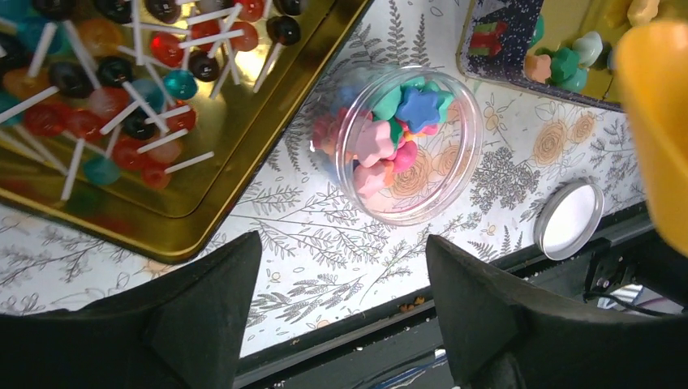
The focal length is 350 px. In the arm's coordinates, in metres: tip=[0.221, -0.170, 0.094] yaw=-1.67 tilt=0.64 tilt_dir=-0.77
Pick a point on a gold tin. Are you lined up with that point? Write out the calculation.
Gold tin: at (161, 223)
Going straight down, the gripper lands at: (286, 181)
Offset right in the picture ≈ -0.073 m
Offset up in the picture ≈ -0.007 m
Picture right, in the arm's axes = (cos(yaw), sin(yaw)) = (cos(-1.67), sin(-1.67)) = (-0.099, -0.995)
Picture up, in the arm's axes = (-sin(yaw), cos(yaw)) = (0.995, -0.099)
Move = offset right * picture right + offset up * picture up = -0.073 * (-0.099, -0.995) + (-0.007) * (0.995, -0.099) = (0.000, 0.073) m
New position = tip + move = (0.221, -0.170) + (0.000, 0.073) = (0.221, -0.097) m
Length of the move = sqrt(0.000^2 + 0.073^2) = 0.073 m
Lined up (within 0.02 m)? 0.073 >= 0.02, so no
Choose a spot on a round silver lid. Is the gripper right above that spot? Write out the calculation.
Round silver lid: at (567, 222)
Going straight down, the gripper lands at: (286, 181)
Offset right in the picture ≈ 0.293 m
Offset up in the picture ≈ -0.086 m
Picture right, in the arm's axes = (cos(yaw), sin(yaw)) = (cos(-1.67), sin(-1.67)) = (-0.099, -0.995)
Picture up, in the arm's axes = (-sin(yaw), cos(yaw)) = (0.995, -0.099)
Move = offset right * picture right + offset up * picture up = 0.293 * (-0.099, -0.995) + (-0.086) * (0.995, -0.099) = (-0.115, -0.283) m
New position = tip + move = (0.221, -0.170) + (-0.115, -0.283) = (0.106, -0.453) m
Length of the move = sqrt((-0.115)^2 + (-0.283)^2) = 0.305 m
Lined up (within 0.02 m)? 0.305 >= 0.02, so no
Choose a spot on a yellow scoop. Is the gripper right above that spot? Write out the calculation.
Yellow scoop: at (651, 52)
Going straight down, the gripper lands at: (286, 181)
Offset right in the picture ≈ 0.108 m
Offset up in the picture ≈ 0.075 m
Picture right, in the arm's axes = (cos(yaw), sin(yaw)) = (cos(-1.67), sin(-1.67)) = (-0.099, -0.995)
Picture up, in the arm's axes = (-sin(yaw), cos(yaw)) = (0.995, -0.099)
Move = offset right * picture right + offset up * picture up = 0.108 * (-0.099, -0.995) + 0.075 * (0.995, -0.099) = (0.064, -0.115) m
New position = tip + move = (0.221, -0.170) + (0.064, -0.115) = (0.285, -0.285) m
Length of the move = sqrt(0.064^2 + (-0.115)^2) = 0.132 m
Lined up (within 0.02 m)? 0.132 >= 0.02, so no
